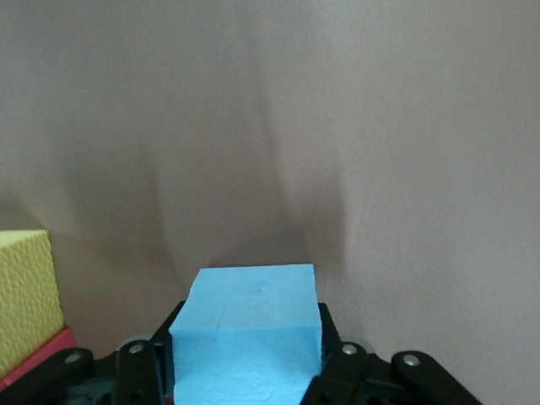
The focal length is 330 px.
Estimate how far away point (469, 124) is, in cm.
15.8
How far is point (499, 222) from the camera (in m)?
0.166
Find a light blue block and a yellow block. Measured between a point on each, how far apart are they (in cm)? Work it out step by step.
Light blue block: pixel (246, 331), depth: about 12.0 cm
Yellow block: pixel (30, 314), depth: about 16.9 cm
Gap in the image plane: about 11.7 cm
Depth gap = 16.9 - 12.0 = 4.9 cm
Total distance = sqrt(gap in the image plane^2 + depth gap^2) = sqrt(11.7^2 + 4.9^2) = 12.7 cm
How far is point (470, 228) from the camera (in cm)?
16.7
